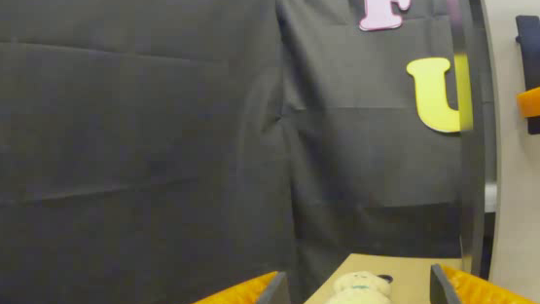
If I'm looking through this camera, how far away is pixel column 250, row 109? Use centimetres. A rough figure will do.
Depth: 108 cm.
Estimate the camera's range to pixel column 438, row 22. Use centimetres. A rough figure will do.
I'd say 97 cm.
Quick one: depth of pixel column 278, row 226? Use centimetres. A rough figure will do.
The depth is 111 cm.
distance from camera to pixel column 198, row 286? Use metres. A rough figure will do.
Its depth is about 0.90 m.
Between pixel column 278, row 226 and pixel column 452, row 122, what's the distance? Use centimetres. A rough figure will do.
roughly 75 cm
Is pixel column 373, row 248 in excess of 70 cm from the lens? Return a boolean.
true
